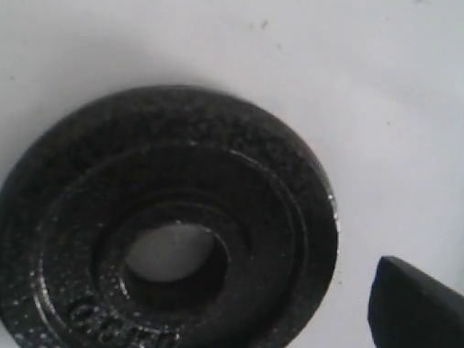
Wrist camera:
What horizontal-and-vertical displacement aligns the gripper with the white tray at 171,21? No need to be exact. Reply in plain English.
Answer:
Go 4 mm left and 66 mm up.
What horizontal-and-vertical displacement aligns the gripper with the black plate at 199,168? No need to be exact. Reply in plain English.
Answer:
Go 3 mm right and 31 mm up.
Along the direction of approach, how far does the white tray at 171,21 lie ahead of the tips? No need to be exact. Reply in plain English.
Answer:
It's 14 mm.
